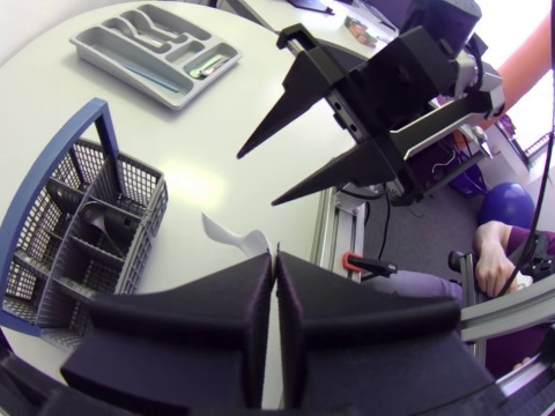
Distance between point 123,53 and the basket at pixel 53,231 please
Round it. Spell it out.
Answer:
forty-four centimetres
Is the basket at pixel 53,231 more in the foreground than point 254,224? True or false?
Answer:
true
how far away is point 124,97 from the camera in this shot
Round it. Spell it out.
Answer:
forty-two centimetres
i need the depth for point 243,209
Round it. Spell it out.
Answer:
forty-three centimetres
